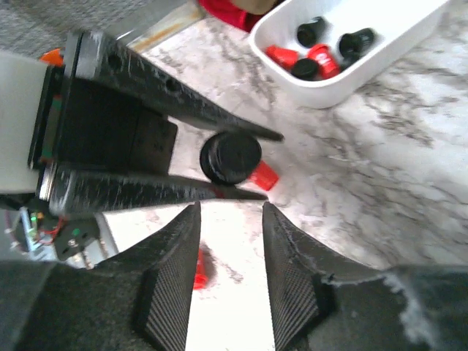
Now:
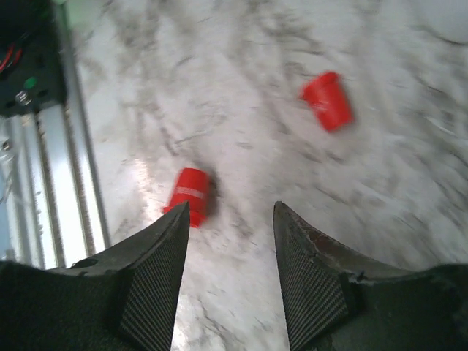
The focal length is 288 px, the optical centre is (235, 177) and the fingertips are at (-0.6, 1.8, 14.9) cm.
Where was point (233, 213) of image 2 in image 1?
[226, 269]
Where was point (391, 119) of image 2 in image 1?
[306, 166]
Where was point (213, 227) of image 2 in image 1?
[215, 284]
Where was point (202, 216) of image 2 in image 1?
[205, 277]
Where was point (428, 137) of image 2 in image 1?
[334, 168]
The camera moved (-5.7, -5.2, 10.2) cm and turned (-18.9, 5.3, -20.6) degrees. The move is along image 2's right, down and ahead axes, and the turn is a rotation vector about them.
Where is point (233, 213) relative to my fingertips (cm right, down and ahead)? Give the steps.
Same point in image 1: (226, 269)
Lens distortion: small
Corrected for the turn = (226, 269) rotated by (18.9, -5.3, 20.6) degrees = (186, 160)
Disparity in y = 160 − 213 = -53 px
Pixels from centre = 160 − 177 = -17 px
Depth = (focal length × move down − pixels from centre × move ahead) ÷ disparity = (288 × (-5.2) − (-17) × 10.2) ÷ (-53) = (-1497.6 − (-173.4)) ÷ (-53) = -1324.2 ÷ (-53) = 25.0 cm
Right of the camera = (x − centre x) × depth ÷ focal length = (233 − 235) × 25.0 ÷ 288 = -0.2 cm
Down from the camera = (y − centre y) × depth ÷ focal length = (213 − 177) × 25.0 ÷ 288 = 3.1 cm
From the fingertips = (right, down, depth) − fingertips = (-0.2, 3.1, 25.0) − (-0.6, 1.8, 14.9) = (0.4, 1.3, 10.1) cm
If I closed now, would that point be between the fingertips? no
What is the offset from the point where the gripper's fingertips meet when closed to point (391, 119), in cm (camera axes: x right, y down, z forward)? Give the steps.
Same point in image 1: (306, 166)
Lens distortion: small
Corrected for the turn = (306, 166) rotated by (18.9, -5.3, 20.6) degrees = (298, 92)
Disparity in x = 298 − 391 = -93 px
Pixels from centre = 298 − 235 = 63 px
Depth = (focal length × move right − pixels from centre × move ahead) ÷ disparity = (288 × (-5.7) − 63 × 10.2) ÷ (-93) = (-1641.6 − 642.6) ÷ (-93) = -2284.2 ÷ (-93) = 24.6 cm
Right of the camera = (x − centre x) × depth ÷ focal length = (391 − 235) × 24.6 ÷ 288 = 13.3 cm
Down from the camera = (y − centre y) × depth ÷ focal length = (119 − 177) × 24.6 ÷ 288 = -5.0 cm
From the fingertips = (right, down, depth) − fingertips = (13.3, -5.0, 24.6) − (-0.6, 1.8, 14.9) = (13.9, -6.8, 9.7) cm
If I closed now, would that point be between the fingertips? no
